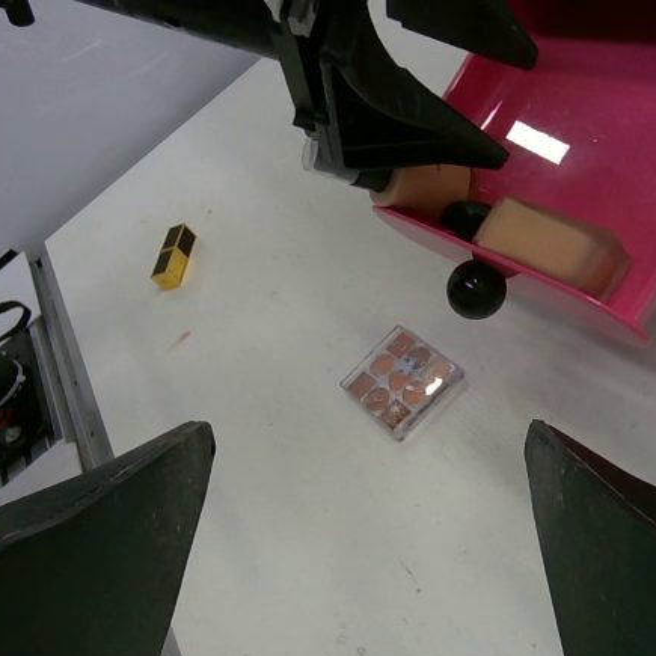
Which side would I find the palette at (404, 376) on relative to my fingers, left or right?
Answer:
right
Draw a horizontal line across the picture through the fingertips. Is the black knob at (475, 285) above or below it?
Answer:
Above
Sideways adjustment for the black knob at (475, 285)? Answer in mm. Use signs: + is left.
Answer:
-46
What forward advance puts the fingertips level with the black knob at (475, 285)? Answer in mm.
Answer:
138
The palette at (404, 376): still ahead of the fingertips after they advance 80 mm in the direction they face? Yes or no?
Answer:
Yes
